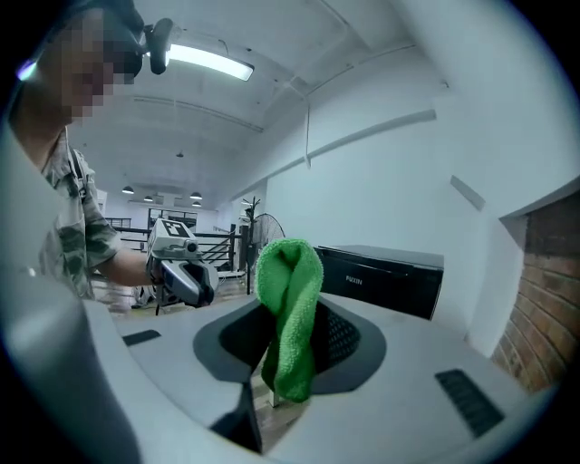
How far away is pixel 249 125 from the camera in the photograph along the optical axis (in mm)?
2574

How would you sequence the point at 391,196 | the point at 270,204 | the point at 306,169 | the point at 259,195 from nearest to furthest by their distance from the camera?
the point at 391,196 < the point at 306,169 < the point at 270,204 < the point at 259,195

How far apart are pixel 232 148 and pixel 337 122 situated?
3379 mm

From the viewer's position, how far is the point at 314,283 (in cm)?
8.0

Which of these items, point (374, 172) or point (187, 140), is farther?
point (187, 140)

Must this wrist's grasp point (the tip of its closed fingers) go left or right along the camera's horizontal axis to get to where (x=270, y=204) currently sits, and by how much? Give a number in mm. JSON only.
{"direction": "left", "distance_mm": 328}

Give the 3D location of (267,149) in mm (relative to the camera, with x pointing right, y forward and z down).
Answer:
(-453, 2401, -1509)

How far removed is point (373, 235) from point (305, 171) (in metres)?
1.063

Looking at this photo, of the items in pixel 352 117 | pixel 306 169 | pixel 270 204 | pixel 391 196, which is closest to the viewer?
pixel 391 196

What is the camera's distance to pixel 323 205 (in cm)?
129.8

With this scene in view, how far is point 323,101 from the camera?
1.308 m

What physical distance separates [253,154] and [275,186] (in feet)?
5.140

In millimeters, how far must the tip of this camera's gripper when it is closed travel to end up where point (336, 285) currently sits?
363

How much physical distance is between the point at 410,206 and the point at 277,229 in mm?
1502

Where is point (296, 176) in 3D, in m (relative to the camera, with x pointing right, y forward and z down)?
(0.068, 1.686, -0.658)

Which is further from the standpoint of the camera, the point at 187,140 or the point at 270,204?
the point at 187,140

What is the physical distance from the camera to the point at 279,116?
2178mm

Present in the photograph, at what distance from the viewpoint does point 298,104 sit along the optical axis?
1.736m

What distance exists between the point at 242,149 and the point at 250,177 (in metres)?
1.351

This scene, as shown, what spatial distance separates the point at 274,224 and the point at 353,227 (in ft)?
3.897

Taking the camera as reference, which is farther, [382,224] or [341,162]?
[341,162]

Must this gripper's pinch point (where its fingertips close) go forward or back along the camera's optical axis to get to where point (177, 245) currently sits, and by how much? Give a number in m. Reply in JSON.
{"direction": "forward", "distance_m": 0.089}

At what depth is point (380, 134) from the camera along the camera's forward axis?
870 mm

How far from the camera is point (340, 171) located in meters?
1.175

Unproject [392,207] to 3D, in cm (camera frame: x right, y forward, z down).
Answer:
(68.8, 80.4, -14.1)

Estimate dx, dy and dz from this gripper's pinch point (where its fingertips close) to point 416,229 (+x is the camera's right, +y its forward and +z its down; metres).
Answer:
(0.773, 0.565, -0.041)

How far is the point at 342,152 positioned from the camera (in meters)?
1.167
